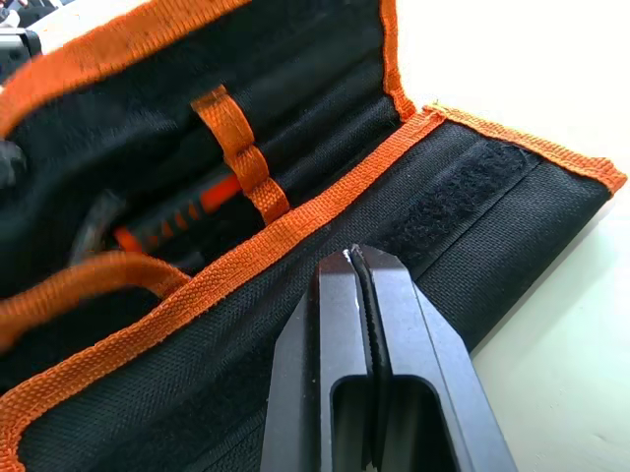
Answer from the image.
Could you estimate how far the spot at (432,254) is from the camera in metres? 0.108 m.
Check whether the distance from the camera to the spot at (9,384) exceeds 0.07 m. Yep.
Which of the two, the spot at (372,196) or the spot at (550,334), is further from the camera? The spot at (372,196).
